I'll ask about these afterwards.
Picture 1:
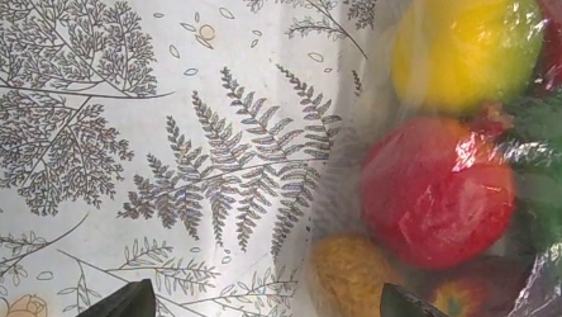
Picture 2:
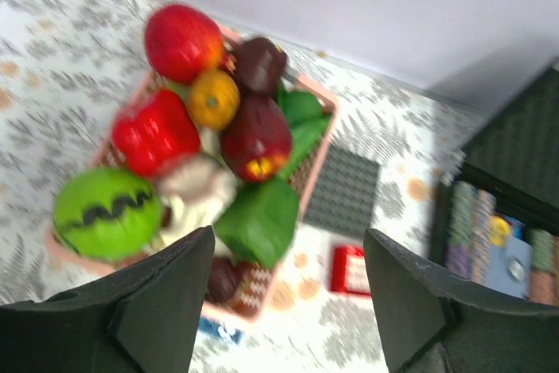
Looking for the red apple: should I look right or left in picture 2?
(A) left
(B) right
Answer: A
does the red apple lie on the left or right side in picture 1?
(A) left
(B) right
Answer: B
